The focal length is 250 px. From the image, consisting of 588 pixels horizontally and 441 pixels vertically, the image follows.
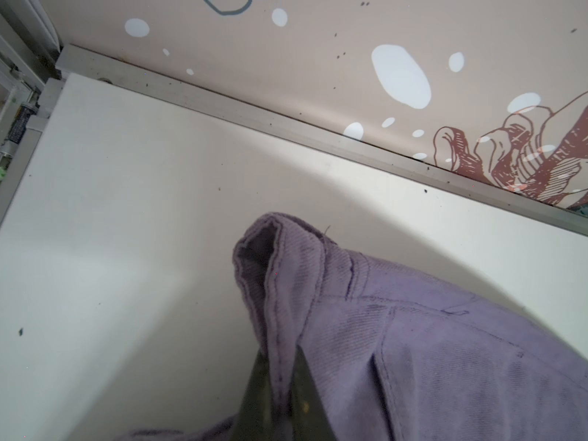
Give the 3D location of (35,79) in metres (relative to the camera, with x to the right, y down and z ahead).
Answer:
(-0.196, -0.100, 0.173)

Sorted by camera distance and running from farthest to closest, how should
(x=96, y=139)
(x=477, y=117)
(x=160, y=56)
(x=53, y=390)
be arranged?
(x=477, y=117) → (x=160, y=56) → (x=96, y=139) → (x=53, y=390)

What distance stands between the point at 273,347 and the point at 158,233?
112 millimetres

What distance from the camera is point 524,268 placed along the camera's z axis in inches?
9.61

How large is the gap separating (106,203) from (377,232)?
0.637 feet

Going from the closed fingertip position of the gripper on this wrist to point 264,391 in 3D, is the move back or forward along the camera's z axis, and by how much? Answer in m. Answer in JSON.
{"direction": "back", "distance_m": 0.024}

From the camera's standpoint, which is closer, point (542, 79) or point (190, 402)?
point (190, 402)

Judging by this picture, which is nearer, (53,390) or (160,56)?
(53,390)

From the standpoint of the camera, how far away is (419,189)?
0.225m

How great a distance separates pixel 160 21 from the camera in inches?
6.18

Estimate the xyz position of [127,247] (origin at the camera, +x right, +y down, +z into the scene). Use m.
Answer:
(-0.104, 0.016, 0.148)

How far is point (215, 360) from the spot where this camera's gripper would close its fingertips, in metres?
0.078

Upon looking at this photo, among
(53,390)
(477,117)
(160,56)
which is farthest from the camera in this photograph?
(477,117)

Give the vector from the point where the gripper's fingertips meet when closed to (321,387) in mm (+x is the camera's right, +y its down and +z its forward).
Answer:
(20, 31, 32)

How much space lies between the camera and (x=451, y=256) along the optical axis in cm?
22.1

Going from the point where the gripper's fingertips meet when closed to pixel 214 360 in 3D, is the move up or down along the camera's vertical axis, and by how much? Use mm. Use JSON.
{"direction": "down", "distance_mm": 33}

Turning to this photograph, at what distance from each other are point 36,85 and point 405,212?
312 mm

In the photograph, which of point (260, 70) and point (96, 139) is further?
point (260, 70)

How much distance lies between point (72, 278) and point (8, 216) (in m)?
0.050

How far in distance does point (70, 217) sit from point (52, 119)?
0.062m

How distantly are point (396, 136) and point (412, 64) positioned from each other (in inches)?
2.82

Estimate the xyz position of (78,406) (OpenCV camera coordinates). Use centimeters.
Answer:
(-11.7, 9.4, 12.8)

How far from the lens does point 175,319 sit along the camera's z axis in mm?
149

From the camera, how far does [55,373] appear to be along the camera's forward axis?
0.127 meters

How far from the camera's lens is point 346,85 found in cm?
18.9

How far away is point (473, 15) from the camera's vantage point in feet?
0.459

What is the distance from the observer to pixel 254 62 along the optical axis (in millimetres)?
179
